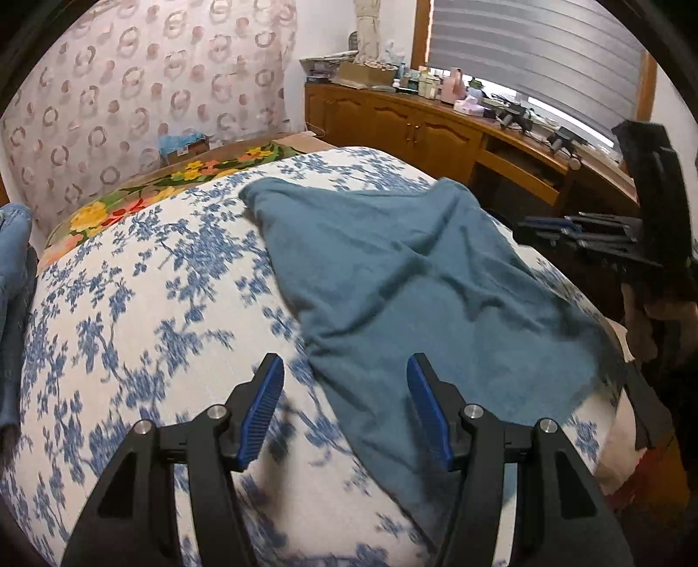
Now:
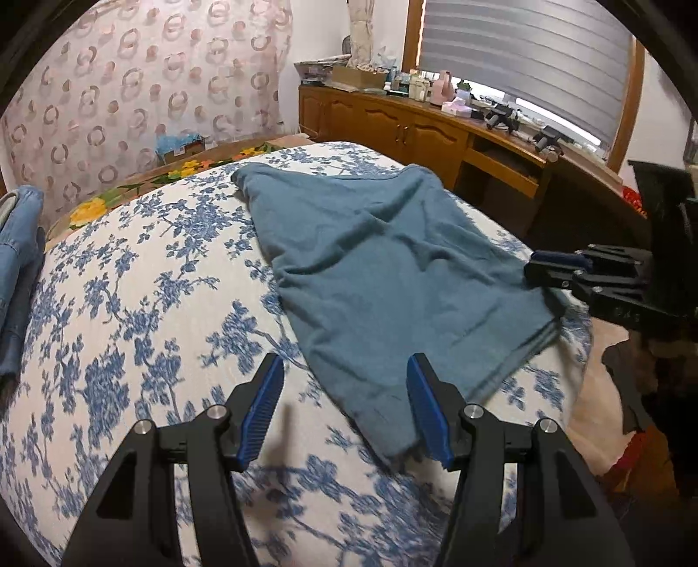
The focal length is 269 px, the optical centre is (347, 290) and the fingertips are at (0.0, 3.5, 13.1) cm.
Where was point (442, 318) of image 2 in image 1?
[496, 382]
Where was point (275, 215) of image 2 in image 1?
[296, 251]
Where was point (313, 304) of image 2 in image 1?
[356, 377]
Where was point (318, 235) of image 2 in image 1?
[353, 280]
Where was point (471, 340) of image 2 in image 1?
[525, 406]
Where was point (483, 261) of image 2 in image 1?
[530, 305]
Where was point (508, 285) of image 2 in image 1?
[556, 332]
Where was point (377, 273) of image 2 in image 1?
[424, 327]
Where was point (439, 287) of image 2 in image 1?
[491, 341]
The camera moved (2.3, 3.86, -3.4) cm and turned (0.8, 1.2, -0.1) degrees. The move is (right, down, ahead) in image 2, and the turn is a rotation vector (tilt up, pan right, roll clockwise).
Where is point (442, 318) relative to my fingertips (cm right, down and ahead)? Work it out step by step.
Same point in image 1: (496, 382)
Lens distortion: too large to triangulate
Depth by eye ≈ 17.2 cm
Right of the camera ≈ 6.4 cm
Down from the camera ≈ 1.9 cm
From the fingertips = (right, down, depth) - fingertips = (6.4, 1.9, 17.2) - (0.0, 3.5, 13.1) = (6.4, -1.6, 4.1) cm
Is that point where the fingertips would close? no
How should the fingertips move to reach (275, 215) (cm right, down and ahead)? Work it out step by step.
Same point in image 1: (296, 251)
Lens distortion: too large to triangulate
Depth by eye ≈ 21.5 cm
Right of the camera ≈ -6.1 cm
Down from the camera ≈ -6.3 cm
From the fingertips = (right, down, depth) - fingertips = (-6.1, -6.3, 21.5) - (0.0, 3.5, 13.1) = (-6.1, -9.8, 8.4) cm
Is that point where the fingertips would close? no
